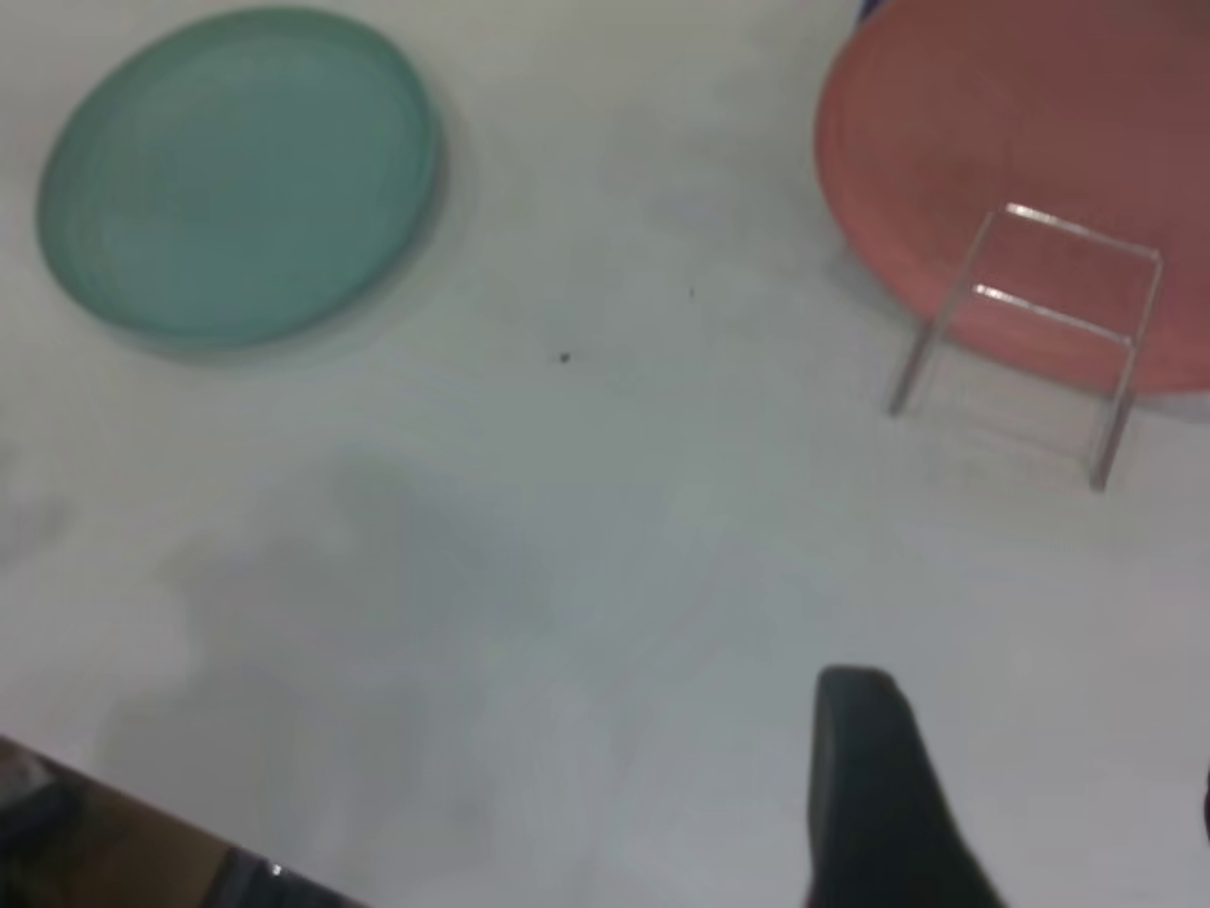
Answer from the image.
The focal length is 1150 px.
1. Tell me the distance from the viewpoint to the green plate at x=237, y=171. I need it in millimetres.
around 588 mm
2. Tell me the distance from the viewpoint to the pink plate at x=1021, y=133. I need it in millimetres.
around 470 mm
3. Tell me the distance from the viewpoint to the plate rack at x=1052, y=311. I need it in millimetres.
around 473 mm
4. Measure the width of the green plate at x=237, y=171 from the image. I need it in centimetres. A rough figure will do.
around 20 cm
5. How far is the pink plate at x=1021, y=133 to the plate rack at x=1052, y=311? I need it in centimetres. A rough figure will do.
around 7 cm
